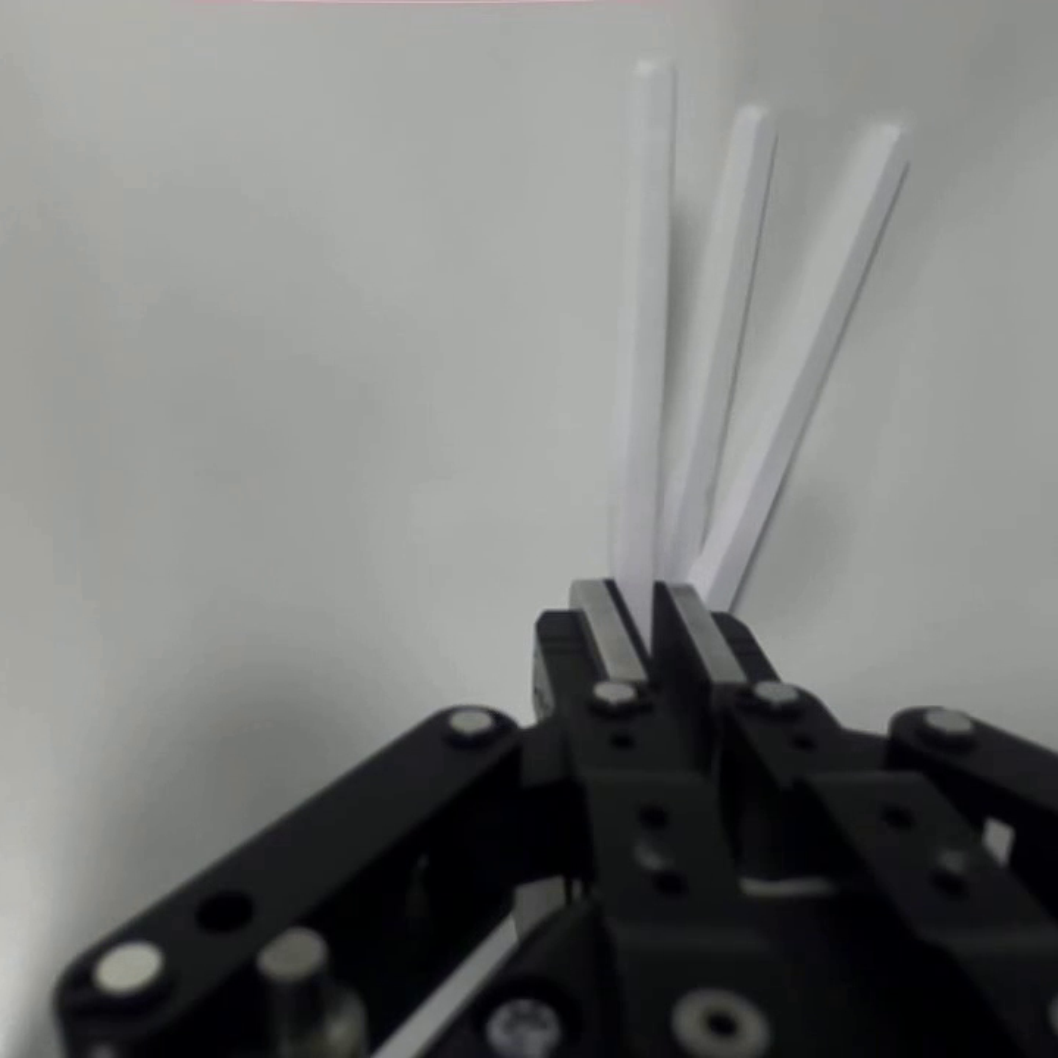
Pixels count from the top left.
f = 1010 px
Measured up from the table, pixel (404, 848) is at 10.2 cm.
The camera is 18.4 cm above the table.
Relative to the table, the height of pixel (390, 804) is 9.7 cm.
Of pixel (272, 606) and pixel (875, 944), pixel (875, 944) is higher.
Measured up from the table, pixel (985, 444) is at 0.0 cm.
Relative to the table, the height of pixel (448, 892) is 9.7 cm.
